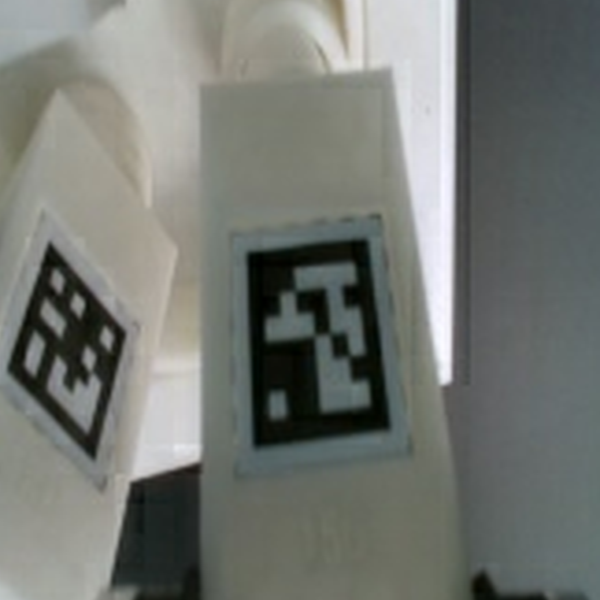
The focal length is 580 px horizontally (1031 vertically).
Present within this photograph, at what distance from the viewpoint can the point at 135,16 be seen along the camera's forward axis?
0.15m

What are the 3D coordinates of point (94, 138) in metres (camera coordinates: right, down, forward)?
(-0.049, -0.022, 0.141)

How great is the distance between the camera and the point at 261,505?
7.6cm

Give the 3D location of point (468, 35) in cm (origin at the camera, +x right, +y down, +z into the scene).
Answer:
(4.8, -4.3, 17.0)

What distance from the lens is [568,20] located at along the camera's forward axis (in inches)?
6.69

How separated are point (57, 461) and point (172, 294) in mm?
65

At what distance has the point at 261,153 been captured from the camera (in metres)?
0.10

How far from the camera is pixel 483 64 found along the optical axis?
0.17 m

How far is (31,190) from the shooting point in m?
0.13

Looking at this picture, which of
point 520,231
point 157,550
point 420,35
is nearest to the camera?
point 420,35

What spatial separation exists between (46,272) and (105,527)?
0.03 metres

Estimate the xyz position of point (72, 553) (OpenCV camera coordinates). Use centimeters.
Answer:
(-4.4, 2.8, 11.3)

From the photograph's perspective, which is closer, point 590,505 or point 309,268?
point 309,268

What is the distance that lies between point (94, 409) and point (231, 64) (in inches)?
2.28

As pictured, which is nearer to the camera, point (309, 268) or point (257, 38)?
point (309, 268)

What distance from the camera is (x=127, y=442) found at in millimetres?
128

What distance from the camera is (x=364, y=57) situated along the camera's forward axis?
13.9 centimetres

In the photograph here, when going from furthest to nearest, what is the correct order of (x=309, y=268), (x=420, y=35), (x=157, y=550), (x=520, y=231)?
(x=157, y=550), (x=520, y=231), (x=420, y=35), (x=309, y=268)

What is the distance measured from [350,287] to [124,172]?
0.09 meters

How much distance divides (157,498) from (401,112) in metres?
0.13

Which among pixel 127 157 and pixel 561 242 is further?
pixel 561 242

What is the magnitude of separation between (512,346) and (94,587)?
15.3cm

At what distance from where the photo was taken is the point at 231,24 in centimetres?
15.1
